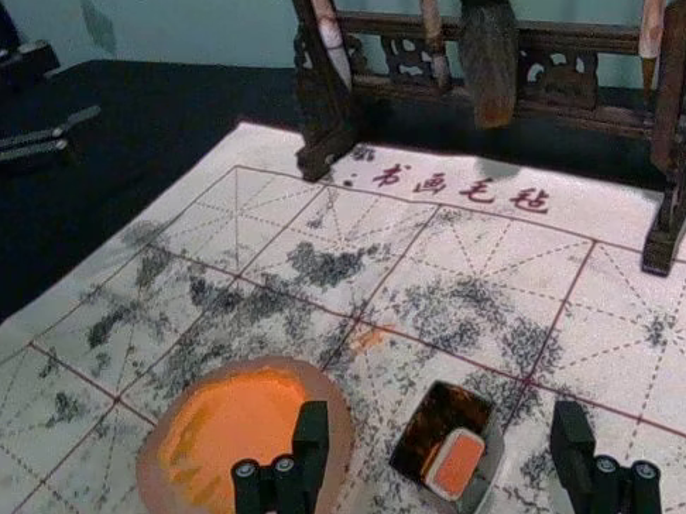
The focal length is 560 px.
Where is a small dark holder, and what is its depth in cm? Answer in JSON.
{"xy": [441, 420], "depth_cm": 20.4}
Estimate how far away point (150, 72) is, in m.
0.662
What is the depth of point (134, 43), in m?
0.691
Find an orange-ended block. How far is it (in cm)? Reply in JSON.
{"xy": [456, 462], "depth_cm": 16.6}
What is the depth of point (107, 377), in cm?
31.8
